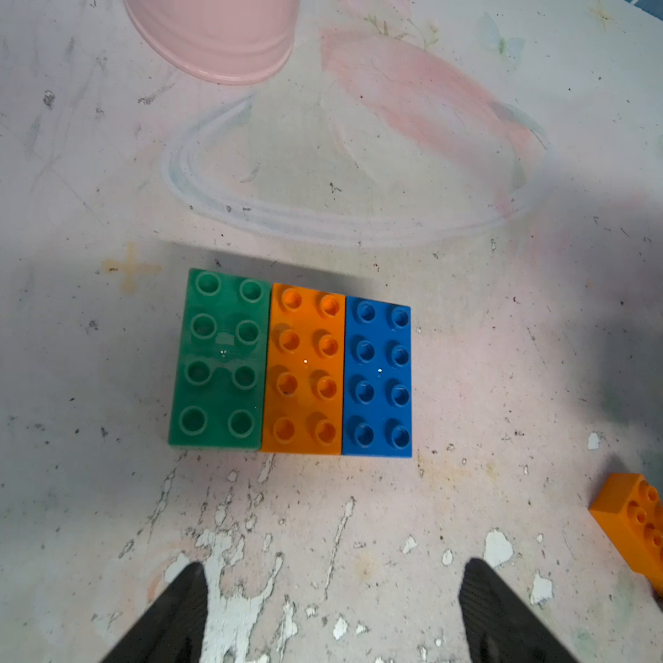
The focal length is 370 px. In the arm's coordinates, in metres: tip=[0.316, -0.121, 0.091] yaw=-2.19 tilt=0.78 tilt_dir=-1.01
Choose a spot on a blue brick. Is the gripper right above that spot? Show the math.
Blue brick: at (378, 394)
Spot straight below the gripper: (273, 514)
Error right in the picture ≈ 0.036 m
Error up in the picture ≈ 0.048 m
Picture right, in the arm's axes = (cos(yaw), sin(yaw)) = (cos(-2.19), sin(-2.19)) = (-0.580, -0.814)
Picture up, in the arm's axes = (-sin(yaw), cos(yaw)) = (0.814, -0.580)
Move = error right × picture right + error up × picture up = 0.036 × (-0.580, -0.814) + 0.048 × (0.814, -0.580) = (0.018, -0.057) m
Goal = tip + move = (0.316, -0.121) + (0.018, -0.057) = (0.334, -0.178) m
Distance to move = √(0.018² + (-0.057)²) = 0.060 m
Lined up (within 0.02 m)? 0.060 ≥ 0.02, so no
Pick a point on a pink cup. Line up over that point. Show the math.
Pink cup: at (223, 40)
Spot straight below the gripper: (273, 514)
Error right in the picture ≈ -0.036 m
Error up in the picture ≈ 0.215 m
Picture right, in the arm's axes = (cos(yaw), sin(yaw)) = (cos(-2.19), sin(-2.19)) = (-0.580, -0.814)
Picture up, in the arm's axes = (-sin(yaw), cos(yaw)) = (0.814, -0.580)
Move = error right × picture right + error up × picture up = -0.036 × (-0.580, -0.814) + 0.215 × (0.814, -0.580) = (0.196, -0.095) m
Goal = tip + move = (0.316, -0.121) + (0.196, -0.095) = (0.512, -0.216) m
Distance to move = √(0.196² + (-0.095)²) = 0.218 m
Lined up before the move (within 0.02 m)? 0.218 ≥ 0.02, so no
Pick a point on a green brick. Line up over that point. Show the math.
Green brick: at (220, 383)
Spot straight below the gripper: (273, 514)
Error right in the picture ≈ -0.028 m
Error up in the picture ≈ 0.050 m
Picture right, in the arm's axes = (cos(yaw), sin(yaw)) = (cos(-2.19), sin(-2.19)) = (-0.580, -0.814)
Picture up, in the arm's axes = (-sin(yaw), cos(yaw)) = (0.814, -0.580)
Move = error right × picture right + error up × picture up = -0.028 × (-0.580, -0.814) + 0.050 × (0.814, -0.580) = (0.057, -0.006) m
Goal = tip + move = (0.316, -0.121) + (0.057, -0.006) = (0.373, -0.127) m
Distance to move = √(0.057² + (-0.006)²) = 0.057 m
Lined up before the move (within 0.02 m)? 0.057 ≥ 0.02, so no
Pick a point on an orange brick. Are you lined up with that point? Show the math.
Orange brick: at (304, 360)
Spot straight below the gripper: (273, 514)
Error right in the picture ≈ 0.004 m
Error up in the picture ≈ 0.060 m
Picture right, in the arm's axes = (cos(yaw), sin(yaw)) = (cos(-2.19), sin(-2.19)) = (-0.580, -0.814)
Picture up, in the arm's axes = (-sin(yaw), cos(yaw)) = (0.814, -0.580)
Move = error right × picture right + error up × picture up = 0.004 × (-0.580, -0.814) + 0.060 × (0.814, -0.580) = (0.047, -0.038) m
Goal = tip + move = (0.316, -0.121) + (0.047, -0.038) = (0.363, -0.159) m
Distance to move = √(0.047² + (-0.038)²) = 0.060 m
Lined up (within 0.02 m)? 0.060 ≥ 0.02, so no
